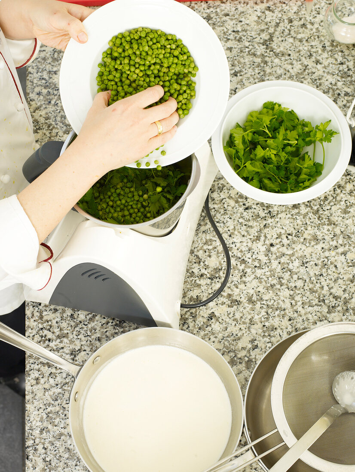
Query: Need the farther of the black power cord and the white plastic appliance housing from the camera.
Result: black power cord
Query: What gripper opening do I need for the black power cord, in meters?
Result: 0.008
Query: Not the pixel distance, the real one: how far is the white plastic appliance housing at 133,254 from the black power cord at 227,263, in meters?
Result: 0.273
